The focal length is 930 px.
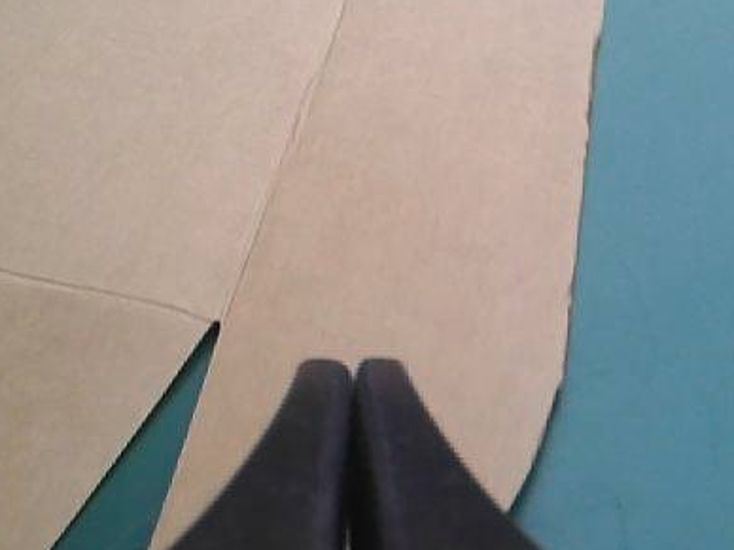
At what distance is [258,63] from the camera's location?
30.7 cm

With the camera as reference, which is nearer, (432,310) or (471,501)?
(471,501)

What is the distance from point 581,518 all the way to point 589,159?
113 millimetres

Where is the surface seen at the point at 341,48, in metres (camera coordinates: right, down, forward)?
(-0.009, -0.077, 0.310)

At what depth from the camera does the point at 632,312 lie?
0.877ft

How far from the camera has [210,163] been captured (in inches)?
11.26

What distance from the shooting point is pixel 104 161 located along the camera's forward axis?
285 millimetres

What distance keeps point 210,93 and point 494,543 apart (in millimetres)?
242

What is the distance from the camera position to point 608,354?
26.2 centimetres

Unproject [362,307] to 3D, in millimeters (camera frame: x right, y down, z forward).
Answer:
(-1, 9, 258)

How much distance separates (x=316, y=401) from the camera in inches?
4.15

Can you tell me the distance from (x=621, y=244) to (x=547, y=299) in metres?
0.036

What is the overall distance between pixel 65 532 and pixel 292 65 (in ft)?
0.520

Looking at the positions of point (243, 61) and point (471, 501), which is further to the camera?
point (243, 61)

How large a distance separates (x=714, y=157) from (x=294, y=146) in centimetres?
13.1

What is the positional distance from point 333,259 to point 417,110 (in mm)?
58

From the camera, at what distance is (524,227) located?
0.884 ft

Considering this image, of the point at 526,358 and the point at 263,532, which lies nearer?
the point at 263,532

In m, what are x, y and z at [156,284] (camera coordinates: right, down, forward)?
(-0.059, 0.003, 0.263)

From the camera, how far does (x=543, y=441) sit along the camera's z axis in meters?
0.246

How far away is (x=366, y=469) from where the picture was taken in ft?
0.320
